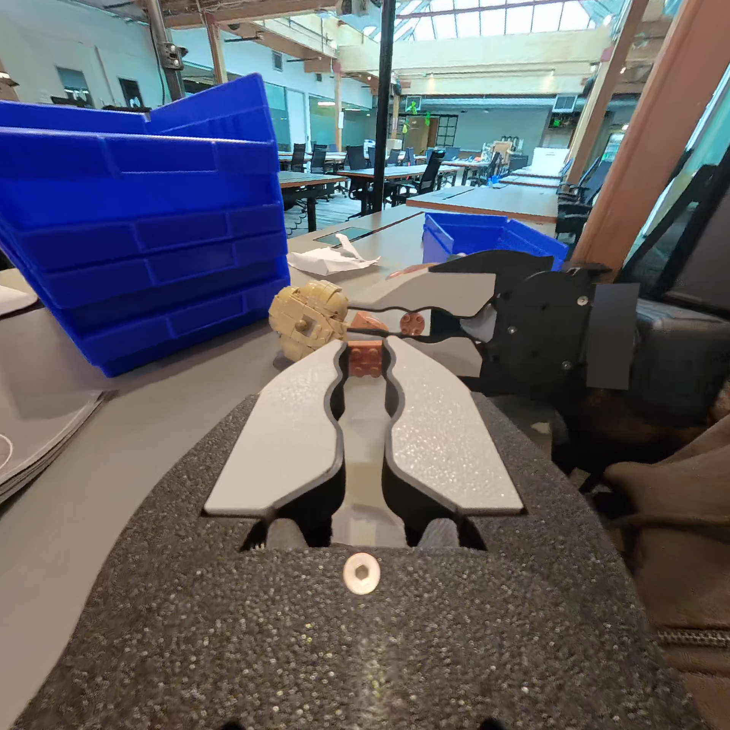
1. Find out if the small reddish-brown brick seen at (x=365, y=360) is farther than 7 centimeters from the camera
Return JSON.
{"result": true}
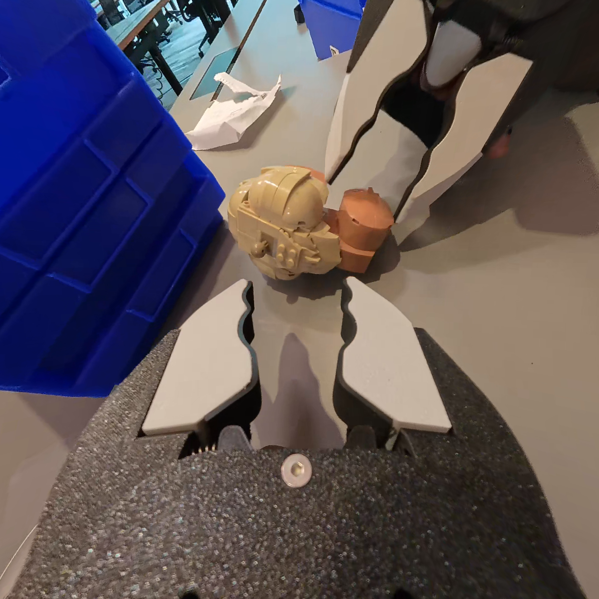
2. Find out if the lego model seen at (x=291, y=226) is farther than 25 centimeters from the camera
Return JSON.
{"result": false}
